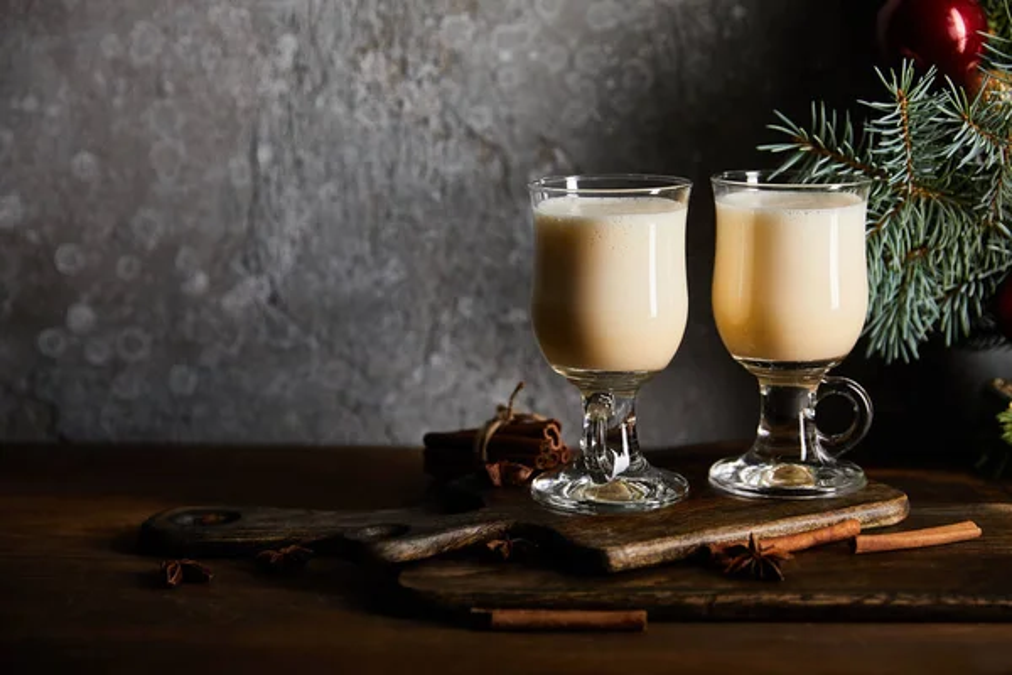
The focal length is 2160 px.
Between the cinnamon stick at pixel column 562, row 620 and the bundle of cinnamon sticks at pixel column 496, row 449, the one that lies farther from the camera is the bundle of cinnamon sticks.
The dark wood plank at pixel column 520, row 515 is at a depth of 0.978 m.
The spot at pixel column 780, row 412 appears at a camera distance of 1.043 m.
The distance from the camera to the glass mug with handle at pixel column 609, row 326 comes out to 0.990 m.
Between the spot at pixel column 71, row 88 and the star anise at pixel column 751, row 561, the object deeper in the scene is the spot at pixel column 71, row 88.
